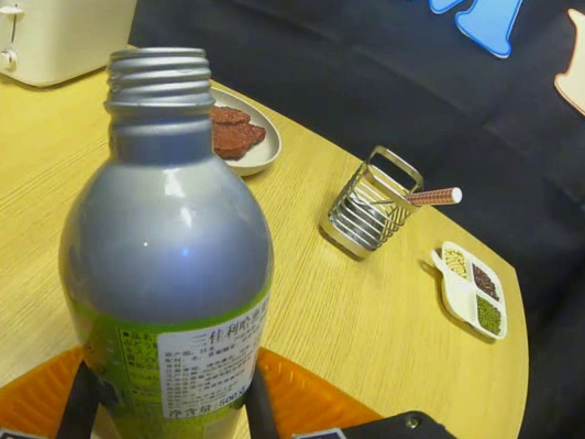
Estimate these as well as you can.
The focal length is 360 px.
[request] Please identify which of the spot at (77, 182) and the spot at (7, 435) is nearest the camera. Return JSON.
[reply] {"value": "spot at (7, 435)"}
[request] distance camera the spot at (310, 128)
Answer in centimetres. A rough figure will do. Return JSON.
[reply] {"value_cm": 68}
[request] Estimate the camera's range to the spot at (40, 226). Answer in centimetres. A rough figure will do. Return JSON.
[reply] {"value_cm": 25}
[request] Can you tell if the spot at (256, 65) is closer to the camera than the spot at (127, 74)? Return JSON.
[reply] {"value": false}
